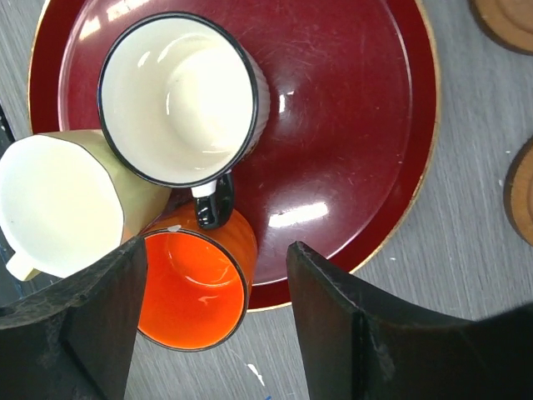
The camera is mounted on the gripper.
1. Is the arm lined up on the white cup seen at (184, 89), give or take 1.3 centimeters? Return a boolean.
False
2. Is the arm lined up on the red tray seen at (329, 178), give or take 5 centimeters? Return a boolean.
False
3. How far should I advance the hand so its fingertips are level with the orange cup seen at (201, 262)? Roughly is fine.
Moving straight along its axis, the tool tip reaches the level of the orange cup seen at (201, 262) after 8 centimeters.
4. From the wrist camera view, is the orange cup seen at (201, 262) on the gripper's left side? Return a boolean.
True
